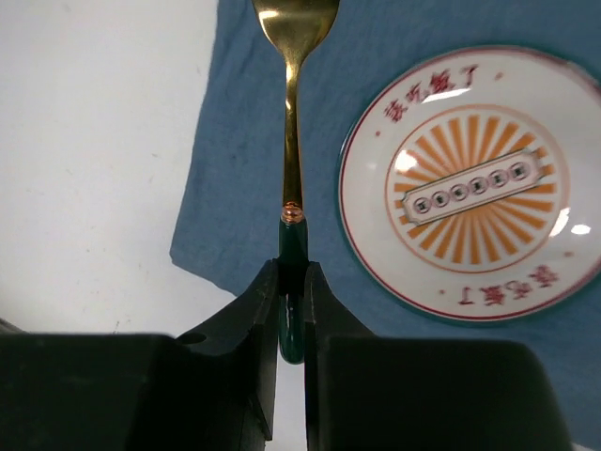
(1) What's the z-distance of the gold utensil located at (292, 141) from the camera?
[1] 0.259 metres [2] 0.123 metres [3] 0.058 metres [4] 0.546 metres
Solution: 2
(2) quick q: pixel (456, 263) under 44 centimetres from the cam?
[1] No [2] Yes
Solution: 2
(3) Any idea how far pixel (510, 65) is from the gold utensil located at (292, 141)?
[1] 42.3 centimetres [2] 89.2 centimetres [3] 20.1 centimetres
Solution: 3
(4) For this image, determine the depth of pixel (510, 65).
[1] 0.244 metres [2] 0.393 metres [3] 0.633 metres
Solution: 1
